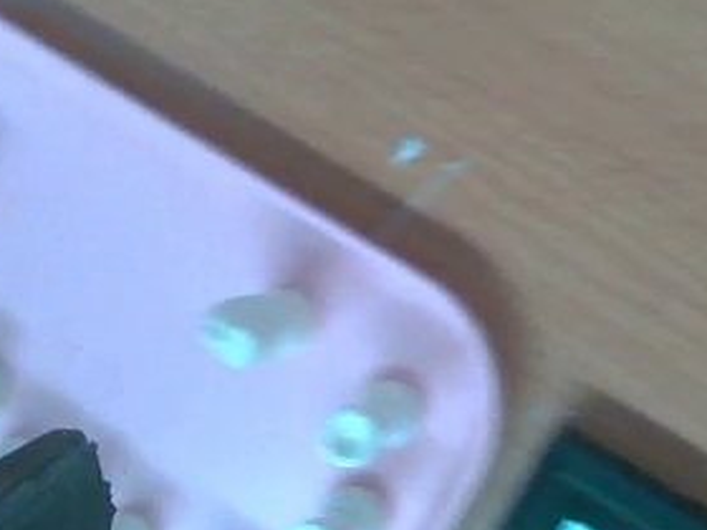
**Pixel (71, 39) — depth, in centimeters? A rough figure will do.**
about 29 cm

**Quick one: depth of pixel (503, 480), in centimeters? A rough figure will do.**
about 25 cm

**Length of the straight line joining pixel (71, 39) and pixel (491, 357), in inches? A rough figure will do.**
about 6 in

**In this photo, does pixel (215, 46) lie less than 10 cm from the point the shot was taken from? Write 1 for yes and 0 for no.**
0

